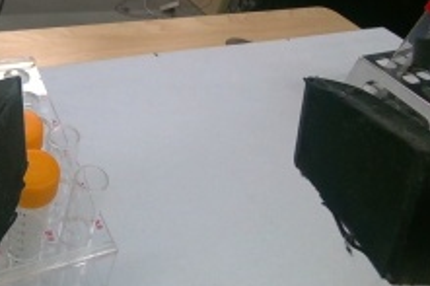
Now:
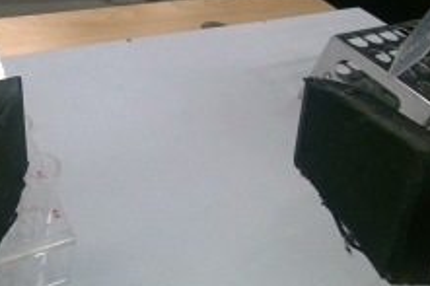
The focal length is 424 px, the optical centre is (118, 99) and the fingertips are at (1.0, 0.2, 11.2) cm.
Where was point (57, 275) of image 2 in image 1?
[95, 284]
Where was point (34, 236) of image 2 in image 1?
[76, 246]
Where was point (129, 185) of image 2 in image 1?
[161, 198]
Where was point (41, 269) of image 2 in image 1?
[80, 278]
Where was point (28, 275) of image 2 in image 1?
[67, 284]
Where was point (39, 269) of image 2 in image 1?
[78, 278]
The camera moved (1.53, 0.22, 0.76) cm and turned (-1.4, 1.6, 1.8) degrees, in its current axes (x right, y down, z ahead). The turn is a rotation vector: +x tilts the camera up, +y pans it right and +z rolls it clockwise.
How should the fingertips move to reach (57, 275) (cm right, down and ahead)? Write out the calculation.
Same point in image 1: (95, 284)
Lens distortion: small
Corrected for the turn = (95, 284) rotated by (1.4, -1.6, -1.8) degrees = (89, 273)
Parallax in x = 89 - 57 = 32 px
Pixels from centre = 89 - 118 = -29 px
Depth = (focal length · move right - pixels from centre · move ahead) / parallax = (424 · 1.53 - (-29) · 0.76) / 32 = (648.72 - (-22.04)) / 32 = 670.76 / 32 = 21.0 cm
Right of the camera = (x - centre x) · depth / focal length = (57 - 118) · 21.0 / 424 = -3.0 cm
Down from the camera = (y - centre y) · depth / focal length = (275 - 99) · 21.0 / 424 = 8.7 cm
From the fingertips = (right, down, depth) - fingertips = (-3.0, 8.7, 21.0) - (1.0, 0.2, 11.2) = (-4.0, 8.5, 9.8) cm
Would the fingertips close on that exact spot? no
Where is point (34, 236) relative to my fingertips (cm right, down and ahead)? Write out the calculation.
Same point in image 1: (76, 246)
Lens distortion: small
Corrected for the turn = (76, 246) rotated by (1.4, -1.6, -1.8) degrees = (69, 236)
Parallax in x = 69 - 34 = 35 px
Pixels from centre = 69 - 118 = -49 px
Depth = (focal length · move right - pixels from centre · move ahead) / parallax = (424 · 1.53 - (-49) · 0.76) / 35 = (648.72 - (-37.24)) / 35 = 685.96 / 35 = 19.6 cm
Right of the camera = (x - centre x) · depth / focal length = (34 - 118) · 19.6 / 424 = -3.9 cm
Down from the camera = (y - centre y) · depth / focal length = (236 - 99) · 19.6 / 424 = 6.3 cm
From the fingertips = (right, down, depth) - fingertips = (-3.9, 6.3, 19.6) - (1.0, 0.2, 11.2) = (-4.9, 6.1, 8.4) cm
Would the fingertips close on that exact spot? no
